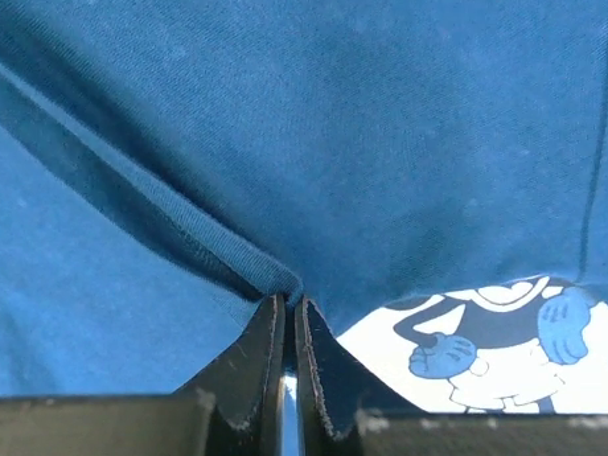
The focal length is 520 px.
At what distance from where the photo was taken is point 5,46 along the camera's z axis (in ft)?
0.48

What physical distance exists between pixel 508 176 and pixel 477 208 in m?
0.01

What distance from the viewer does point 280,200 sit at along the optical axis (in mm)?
166

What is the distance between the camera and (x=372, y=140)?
0.511 ft

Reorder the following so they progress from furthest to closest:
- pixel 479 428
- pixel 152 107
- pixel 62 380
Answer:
pixel 62 380, pixel 152 107, pixel 479 428

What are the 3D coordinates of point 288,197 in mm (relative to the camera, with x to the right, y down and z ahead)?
(-5, -10, 165)

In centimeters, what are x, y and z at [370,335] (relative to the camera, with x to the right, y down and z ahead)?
(2.4, 3.9, 18.8)

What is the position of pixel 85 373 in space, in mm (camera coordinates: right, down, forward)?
(-90, 60, 209)

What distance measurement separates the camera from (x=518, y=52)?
140 mm

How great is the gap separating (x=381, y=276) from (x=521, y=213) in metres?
0.05

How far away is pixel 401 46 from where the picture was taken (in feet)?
0.47

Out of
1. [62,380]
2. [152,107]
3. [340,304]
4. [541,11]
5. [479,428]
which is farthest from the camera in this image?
[62,380]

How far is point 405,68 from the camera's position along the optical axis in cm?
14.6

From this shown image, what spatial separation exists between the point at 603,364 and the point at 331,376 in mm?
139

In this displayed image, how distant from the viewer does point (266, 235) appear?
17.1 cm

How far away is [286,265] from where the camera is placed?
6.83 inches

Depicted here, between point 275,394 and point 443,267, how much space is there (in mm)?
108

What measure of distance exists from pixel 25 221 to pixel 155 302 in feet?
0.18

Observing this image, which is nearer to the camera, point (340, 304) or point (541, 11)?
point (541, 11)

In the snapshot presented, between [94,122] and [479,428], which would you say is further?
[94,122]

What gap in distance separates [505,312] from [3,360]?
0.634 feet

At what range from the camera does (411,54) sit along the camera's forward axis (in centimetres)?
14.4

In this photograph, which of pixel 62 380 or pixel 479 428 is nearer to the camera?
pixel 479 428
